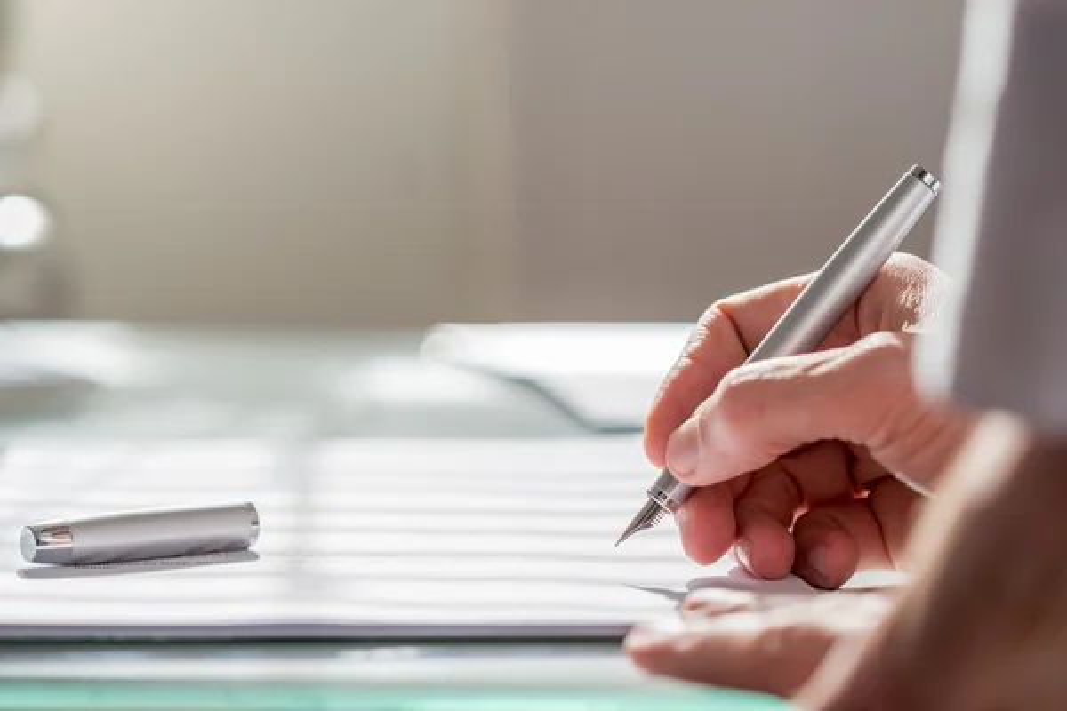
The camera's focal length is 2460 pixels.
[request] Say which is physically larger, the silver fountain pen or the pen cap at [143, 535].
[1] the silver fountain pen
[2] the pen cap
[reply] 1
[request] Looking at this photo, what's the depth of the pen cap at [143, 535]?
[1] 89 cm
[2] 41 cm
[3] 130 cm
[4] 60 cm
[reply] 4
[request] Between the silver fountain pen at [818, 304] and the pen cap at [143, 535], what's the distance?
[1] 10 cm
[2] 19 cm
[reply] 2
